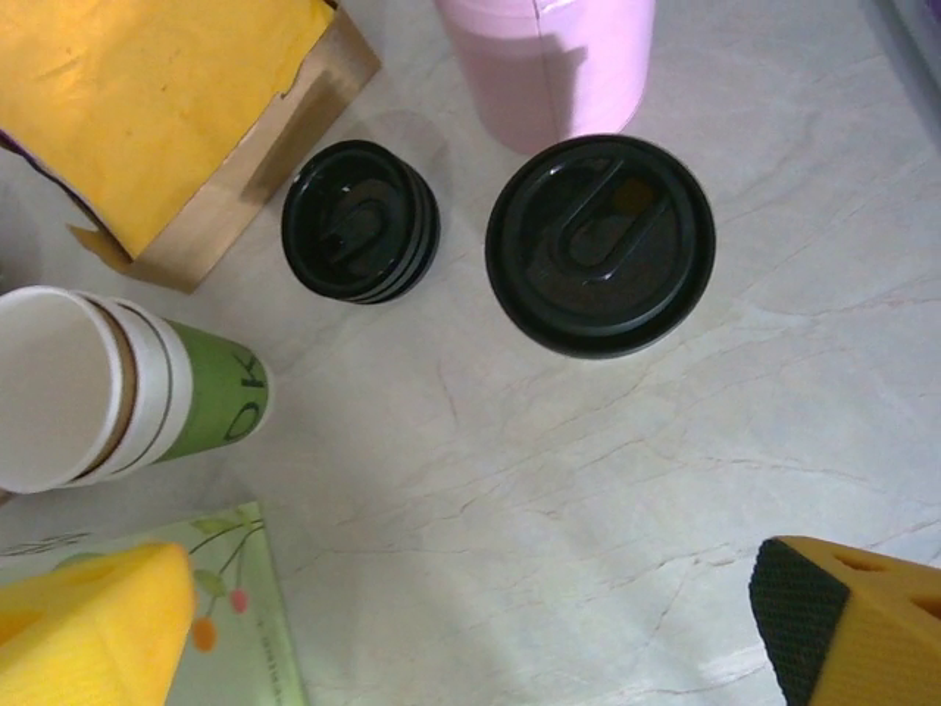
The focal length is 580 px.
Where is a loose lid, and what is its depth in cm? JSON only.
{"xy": [360, 221], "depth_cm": 34.0}
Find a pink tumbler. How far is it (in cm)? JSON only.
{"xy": [556, 66], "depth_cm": 25.2}
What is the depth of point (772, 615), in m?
0.088
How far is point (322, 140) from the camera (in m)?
0.381
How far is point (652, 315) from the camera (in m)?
0.212
